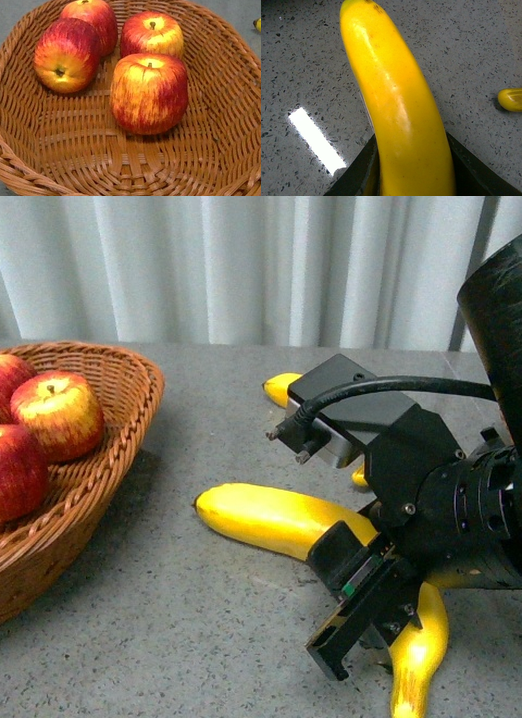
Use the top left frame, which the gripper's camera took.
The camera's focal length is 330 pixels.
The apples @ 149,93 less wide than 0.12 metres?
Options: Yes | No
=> Yes
